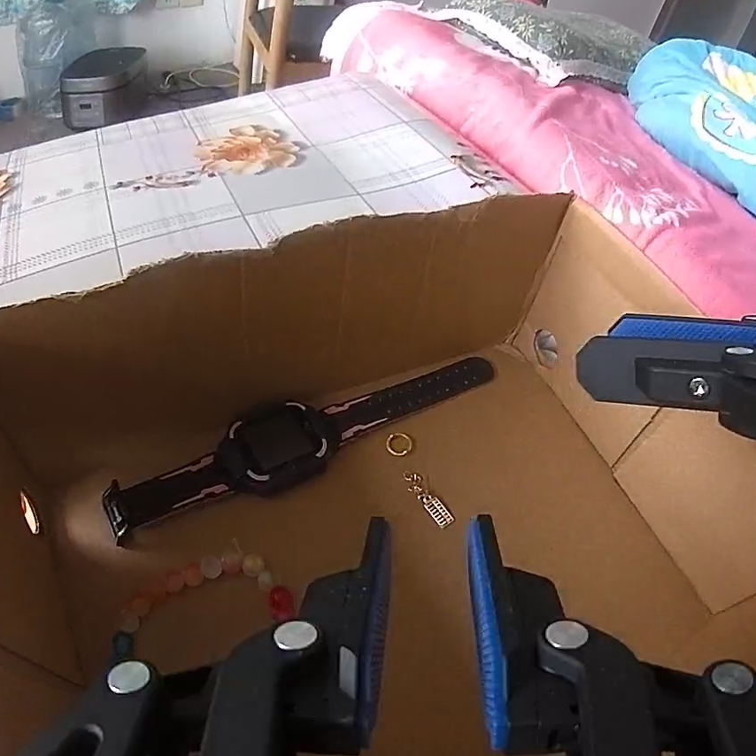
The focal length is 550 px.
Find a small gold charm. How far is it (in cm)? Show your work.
Position in the image: (420, 490)
Edge pixels: (407, 472), (449, 525)
Size in the image = sqrt((449 - 407)**2 + (525 - 472)**2) = 68 px
Physical size ~ 3.4 cm
Distance = focal length * physical size / size in the image = 550 * 3.4 / 68 = 27.5 cm
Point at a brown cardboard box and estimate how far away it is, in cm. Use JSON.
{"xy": [660, 526], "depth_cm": 27.8}
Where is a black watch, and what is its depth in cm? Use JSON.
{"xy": [273, 450], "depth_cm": 24.6}
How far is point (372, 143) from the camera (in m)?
0.475
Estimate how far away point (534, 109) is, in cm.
53.0
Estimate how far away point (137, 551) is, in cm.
21.1
